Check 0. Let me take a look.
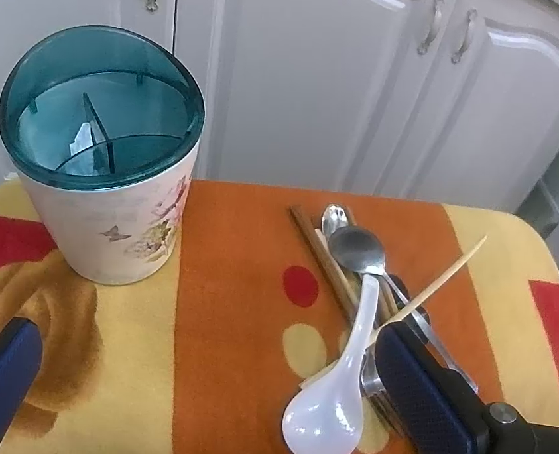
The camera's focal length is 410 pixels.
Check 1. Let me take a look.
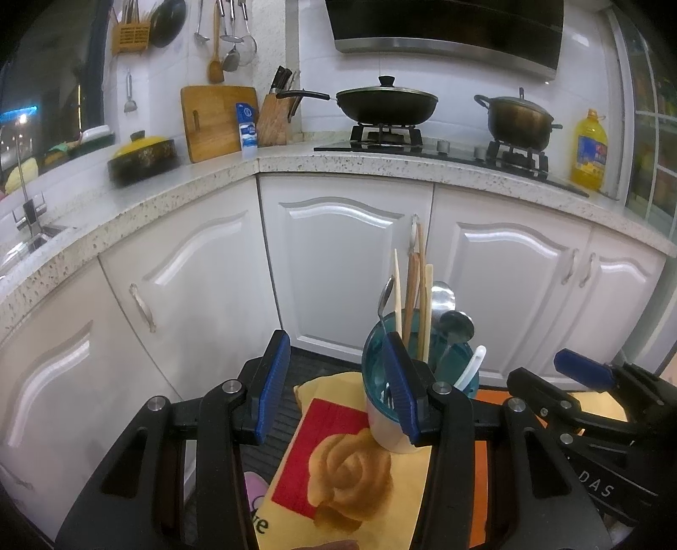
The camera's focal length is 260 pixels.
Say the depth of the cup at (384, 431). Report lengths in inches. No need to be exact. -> 9 inches
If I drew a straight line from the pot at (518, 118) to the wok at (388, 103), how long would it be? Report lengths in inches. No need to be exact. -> 16 inches
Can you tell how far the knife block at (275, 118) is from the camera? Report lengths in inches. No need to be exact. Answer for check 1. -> 33 inches
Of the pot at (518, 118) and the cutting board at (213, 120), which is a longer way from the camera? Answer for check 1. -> the cutting board
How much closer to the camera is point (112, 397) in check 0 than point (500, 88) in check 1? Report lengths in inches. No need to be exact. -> 18 inches
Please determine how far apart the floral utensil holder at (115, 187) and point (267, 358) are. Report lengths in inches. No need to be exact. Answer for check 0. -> 6 inches
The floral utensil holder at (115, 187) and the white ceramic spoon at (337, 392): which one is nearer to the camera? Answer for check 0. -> the floral utensil holder
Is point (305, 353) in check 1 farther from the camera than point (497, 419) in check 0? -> yes
